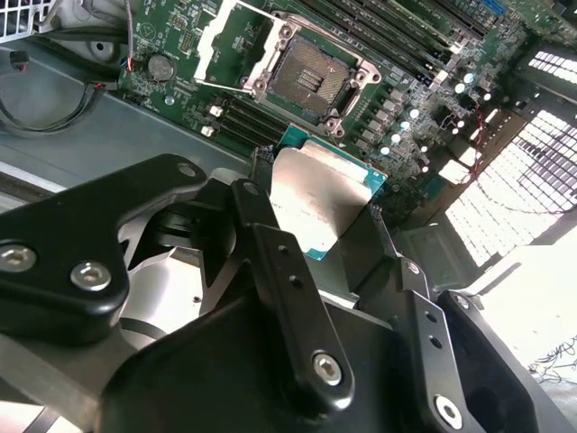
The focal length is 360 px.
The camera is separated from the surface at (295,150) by 13.7 centimetres.
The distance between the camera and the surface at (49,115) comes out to 25.2 centimetres.
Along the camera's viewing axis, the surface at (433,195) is 35.1 centimetres out.
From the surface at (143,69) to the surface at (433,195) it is 28.9 centimetres.
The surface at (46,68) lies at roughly 29.1 centimetres from the camera.
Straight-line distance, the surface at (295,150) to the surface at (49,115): 21.3 centimetres.
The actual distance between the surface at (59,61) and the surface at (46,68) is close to 1.6 centimetres.
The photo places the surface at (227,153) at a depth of 33.3 centimetres.
